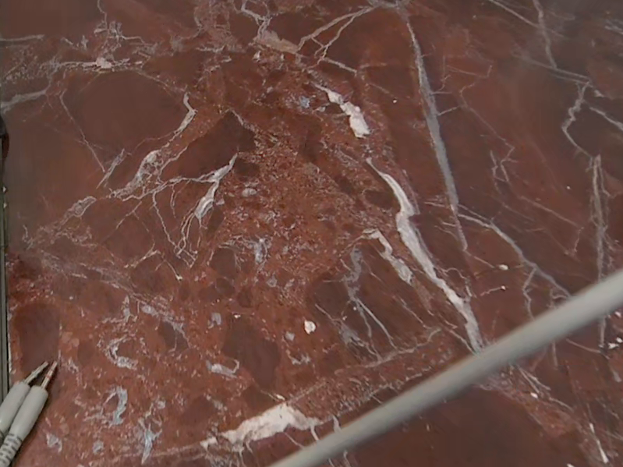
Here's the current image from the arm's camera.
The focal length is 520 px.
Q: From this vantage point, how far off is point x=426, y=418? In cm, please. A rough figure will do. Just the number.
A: 27
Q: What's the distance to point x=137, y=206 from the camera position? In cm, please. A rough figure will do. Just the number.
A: 30
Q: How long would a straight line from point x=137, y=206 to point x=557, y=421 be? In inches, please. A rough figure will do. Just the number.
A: 9
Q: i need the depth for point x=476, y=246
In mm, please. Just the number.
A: 334
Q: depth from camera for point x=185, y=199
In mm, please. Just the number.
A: 307
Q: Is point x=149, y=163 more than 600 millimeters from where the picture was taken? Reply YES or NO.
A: NO
